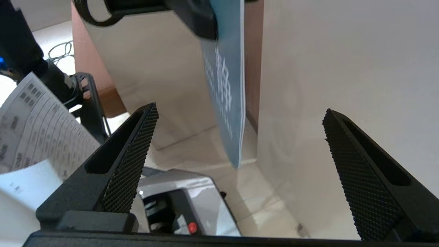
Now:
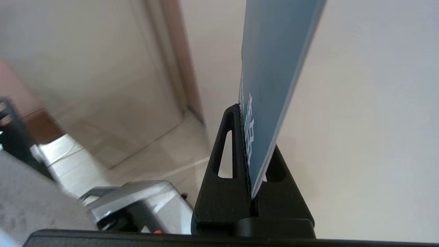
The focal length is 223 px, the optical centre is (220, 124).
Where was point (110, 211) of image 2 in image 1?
[153, 192]
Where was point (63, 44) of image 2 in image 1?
[142, 29]
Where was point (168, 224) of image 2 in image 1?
[204, 219]
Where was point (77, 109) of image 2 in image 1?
[141, 91]
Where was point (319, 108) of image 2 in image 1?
[414, 150]
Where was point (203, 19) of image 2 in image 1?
[287, 24]
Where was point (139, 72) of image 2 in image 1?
[203, 64]
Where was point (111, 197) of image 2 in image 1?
[157, 179]
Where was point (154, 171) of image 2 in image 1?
[197, 161]
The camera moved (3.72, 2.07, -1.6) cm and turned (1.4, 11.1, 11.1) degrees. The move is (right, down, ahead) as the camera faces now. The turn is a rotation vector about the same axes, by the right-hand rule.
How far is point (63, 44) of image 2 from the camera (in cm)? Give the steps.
In image 1: (142, 29)
Lens distortion: small
Corrected for the turn = (142, 29) rotated by (-1.4, -11.1, -11.1) degrees = (72, 49)
Parallax in x = 72 - 63 = 9 px, too small to triangulate
Depth by eye: about 62.1 cm
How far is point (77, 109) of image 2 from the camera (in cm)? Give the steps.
In image 1: (141, 91)
Lens distortion: small
Corrected for the turn = (141, 91) rotated by (-1.4, -11.1, -11.1) degrees = (84, 115)
Parallax in x = 84 - 77 = 7 px, too small to triangulate
Depth by eye: about 76.2 cm
